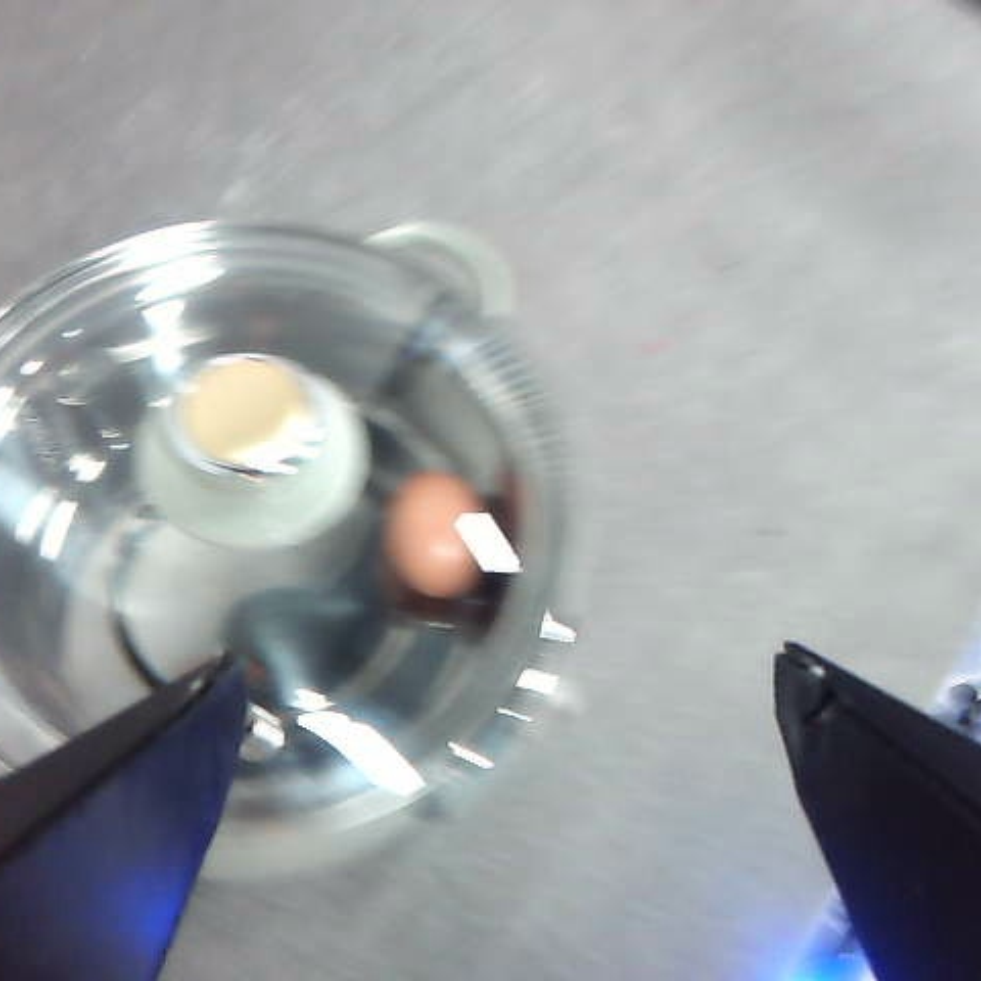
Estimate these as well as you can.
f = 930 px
In this image, the egg at <428, 556> sits on the gripper's left.
Distance from the claw tips to the lid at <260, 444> is estimated at 178 mm.
Ignoring sideways offset, the egg at <428, 556> is ahead of the fingertips along the gripper's axis by 256 mm.
